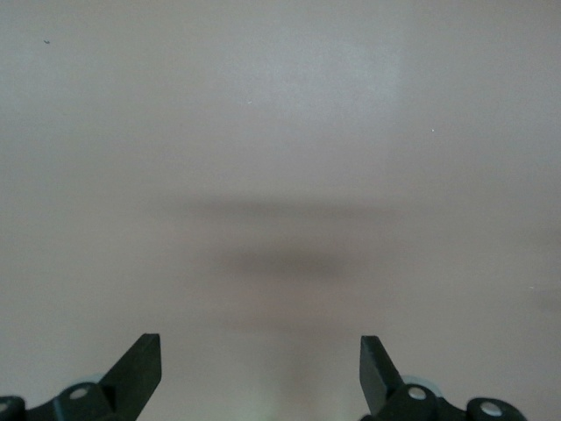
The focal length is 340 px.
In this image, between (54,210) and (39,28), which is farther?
(54,210)

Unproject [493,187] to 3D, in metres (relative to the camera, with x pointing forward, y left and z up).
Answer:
(0.520, -0.325, 0.042)

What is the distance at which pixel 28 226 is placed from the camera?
580mm

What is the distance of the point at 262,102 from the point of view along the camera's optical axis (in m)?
0.509

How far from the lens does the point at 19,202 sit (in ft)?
1.869

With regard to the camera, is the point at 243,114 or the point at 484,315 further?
the point at 484,315

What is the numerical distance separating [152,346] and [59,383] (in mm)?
697

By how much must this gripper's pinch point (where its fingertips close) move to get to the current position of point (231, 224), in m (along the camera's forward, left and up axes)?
(0.394, 0.074, 0.046)

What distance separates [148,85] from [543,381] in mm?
828

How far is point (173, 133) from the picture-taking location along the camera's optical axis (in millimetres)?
528

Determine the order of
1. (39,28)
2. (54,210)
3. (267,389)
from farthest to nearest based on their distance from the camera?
(267,389) → (54,210) → (39,28)

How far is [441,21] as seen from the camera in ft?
1.539

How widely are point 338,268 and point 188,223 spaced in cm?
26.0

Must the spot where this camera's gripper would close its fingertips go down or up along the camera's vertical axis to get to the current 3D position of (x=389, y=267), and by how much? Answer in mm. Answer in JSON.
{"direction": "down", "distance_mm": 26}

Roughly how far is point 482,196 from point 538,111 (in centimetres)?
14.0

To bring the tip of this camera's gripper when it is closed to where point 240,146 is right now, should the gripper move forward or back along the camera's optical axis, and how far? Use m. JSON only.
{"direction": "forward", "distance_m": 0.363}

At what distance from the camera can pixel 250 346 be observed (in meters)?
0.612

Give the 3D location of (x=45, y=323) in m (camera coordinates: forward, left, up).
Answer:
(0.625, 0.442, -0.202)

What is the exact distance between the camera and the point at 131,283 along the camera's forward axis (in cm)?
59.6

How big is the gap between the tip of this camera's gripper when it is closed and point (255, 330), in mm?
463

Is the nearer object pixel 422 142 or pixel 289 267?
pixel 422 142

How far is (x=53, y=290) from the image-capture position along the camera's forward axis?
60.8 centimetres

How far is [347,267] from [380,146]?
0.662ft

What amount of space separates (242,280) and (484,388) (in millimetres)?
478

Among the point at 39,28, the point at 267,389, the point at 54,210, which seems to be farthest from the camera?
the point at 267,389

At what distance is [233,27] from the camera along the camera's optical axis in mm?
486

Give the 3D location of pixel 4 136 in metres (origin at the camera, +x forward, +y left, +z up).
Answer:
(0.543, 0.449, 0.126)
